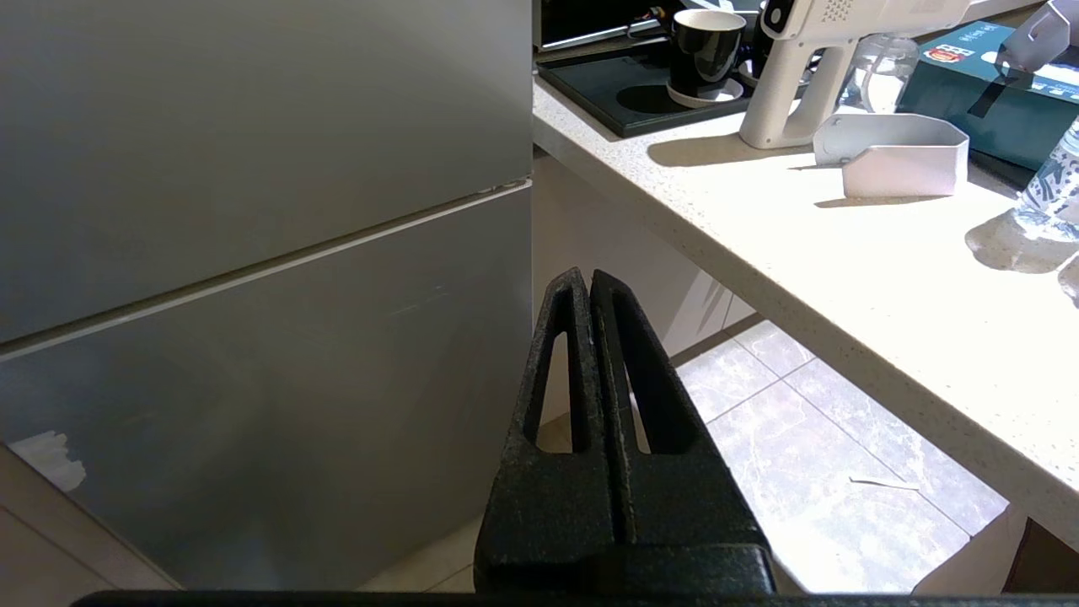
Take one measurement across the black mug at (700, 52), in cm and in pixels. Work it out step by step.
True size: about 8.2 cm
Edges: (672, 52), (737, 53)
Apparent size = sqrt((737 - 672)^2 + (53 - 52)^2) = 65 px
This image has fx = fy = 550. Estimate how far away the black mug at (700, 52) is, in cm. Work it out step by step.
Depth = focal length * true size / apparent size = 550 * 8.2 / 65 = 69.4 cm
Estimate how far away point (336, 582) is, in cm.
100.4
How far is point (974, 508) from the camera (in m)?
1.260
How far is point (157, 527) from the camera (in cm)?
70.4
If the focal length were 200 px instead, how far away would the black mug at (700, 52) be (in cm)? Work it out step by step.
Depth = focal length * true size / apparent size = 200 * 8.2 / 65 = 25.2 cm
